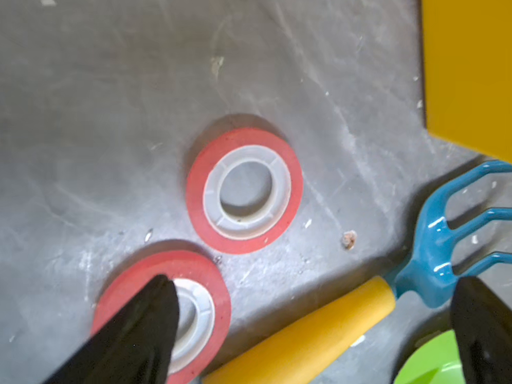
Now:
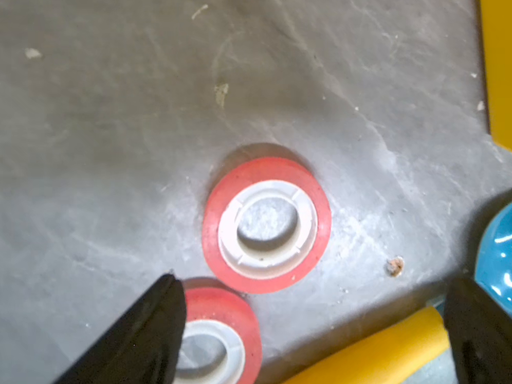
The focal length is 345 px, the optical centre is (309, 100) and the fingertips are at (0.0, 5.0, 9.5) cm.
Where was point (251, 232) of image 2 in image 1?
[230, 195]
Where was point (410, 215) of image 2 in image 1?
[363, 193]
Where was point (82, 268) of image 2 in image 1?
[60, 222]
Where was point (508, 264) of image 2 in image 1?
[437, 243]
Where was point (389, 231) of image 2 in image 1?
[346, 206]
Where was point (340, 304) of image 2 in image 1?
[301, 274]
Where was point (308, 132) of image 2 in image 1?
[286, 109]
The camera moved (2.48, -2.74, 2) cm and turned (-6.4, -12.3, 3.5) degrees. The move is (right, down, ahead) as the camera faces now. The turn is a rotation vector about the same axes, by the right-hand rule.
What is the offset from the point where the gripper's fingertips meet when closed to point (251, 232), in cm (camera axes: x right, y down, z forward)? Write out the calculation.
In image 1: (230, 195)
Lens distortion: small
Corrected for the turn = (230, 195) rotated by (6.4, 12.3, -3.5) degrees = (311, 155)
Parallax in y = 155 − 232 = -77 px
Pixels from centre = 155 − 100 = 55 px
Depth = (focal length × move down − pixels from centre × move ahead) / parallax = (345 × (-2.74) − 55 × 2) / (-77) = (-945.3 − 110) / (-77) = -1055.3 / (-77) = 13.7 cm
Right of the camera ≈ -2.3 cm
Down from the camera ≈ 5.0 cm
From the fingertips = (right, down, depth) − fingertips = (-2.3, 5.0, 13.7) − (0.0, 5.0, 9.5) = (-2.3, 0.0, 4.2) cm
Between the fingers? no
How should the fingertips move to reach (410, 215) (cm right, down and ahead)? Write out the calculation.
In image 1: (363, 193)
Lens distortion: small
Corrected for the turn = (363, 193) rotated by (6.4, 12.3, -3.5) degrees = (445, 151)
Parallax in y = 151 − 215 = -64 px
Pixels from centre = 151 − 100 = 51 px
Depth = (focal length × move down − pixels from centre × move ahead) / parallax = (345 × (-2.74) − 51 × 2) / (-64) = (-945.3 − 102) / (-64) = -1047.3 / (-64) = 16.4 cm
Right of the camera ≈ 4.8 cm
Down from the camera ≈ 5.1 cm
From the fingertips = (right, down, depth) − fingertips = (4.8, 5.1, 16.4) − (0.0, 5.0, 9.5) = (4.8, 0.1, 6.9) cm
Between the fingers? no
